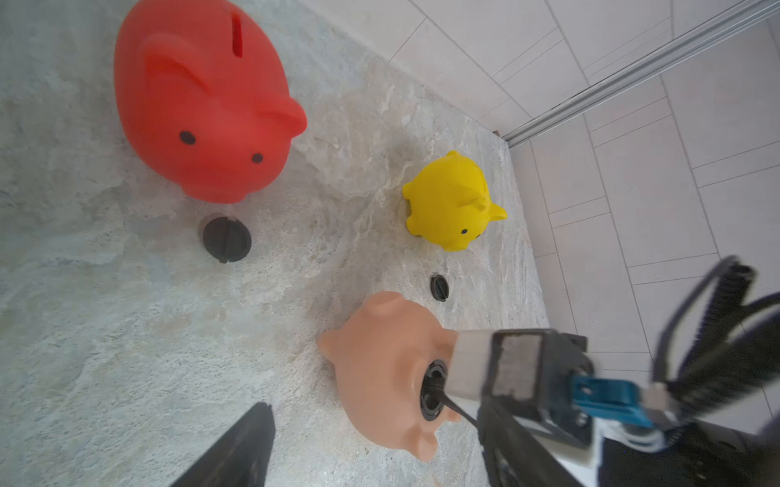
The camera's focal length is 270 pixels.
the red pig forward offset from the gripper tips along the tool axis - 0.107 meters.
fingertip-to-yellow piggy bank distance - 0.275 meters.
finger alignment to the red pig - Left 0.093 meters; up 0.084 meters.
